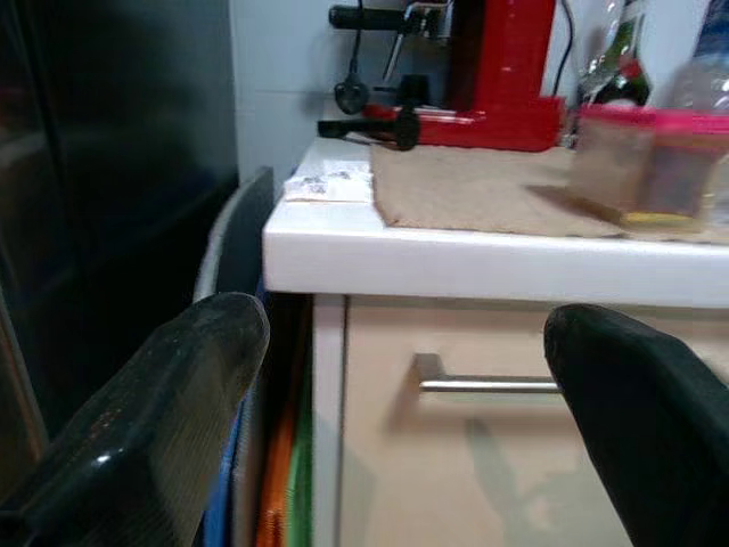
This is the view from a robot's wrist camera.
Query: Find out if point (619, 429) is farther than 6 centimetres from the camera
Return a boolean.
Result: true
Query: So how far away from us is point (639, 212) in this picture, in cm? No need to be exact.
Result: approx. 28 centimetres
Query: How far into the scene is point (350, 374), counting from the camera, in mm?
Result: approx. 295 millimetres
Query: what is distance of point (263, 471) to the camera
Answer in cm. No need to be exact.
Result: approx. 32 centimetres
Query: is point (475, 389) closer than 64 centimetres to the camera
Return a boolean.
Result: true
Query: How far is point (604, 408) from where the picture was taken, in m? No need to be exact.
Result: approx. 0.08 metres
